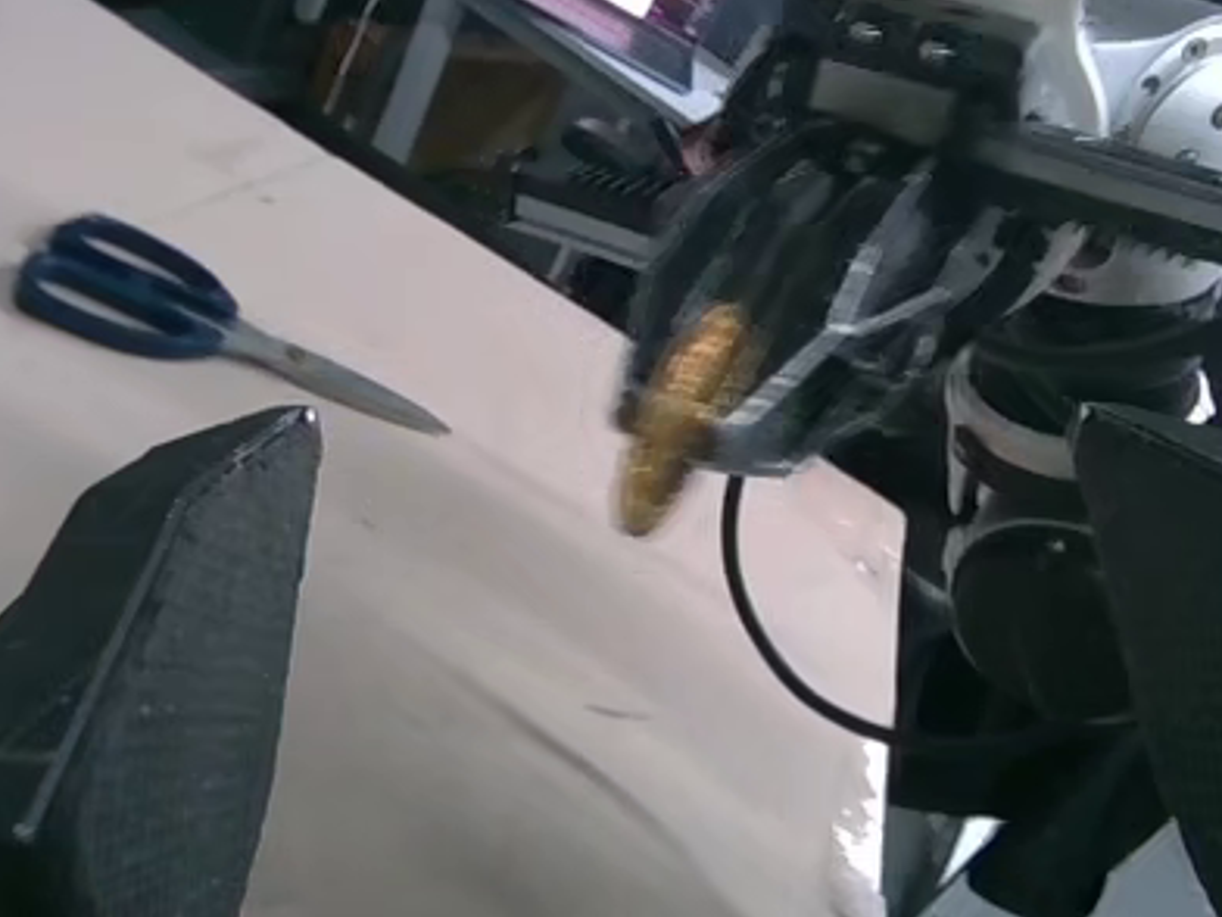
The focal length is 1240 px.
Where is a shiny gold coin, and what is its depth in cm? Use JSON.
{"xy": [696, 388], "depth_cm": 12.2}
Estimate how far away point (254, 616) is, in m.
0.09
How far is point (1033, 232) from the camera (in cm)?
17.6
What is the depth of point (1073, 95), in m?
0.20
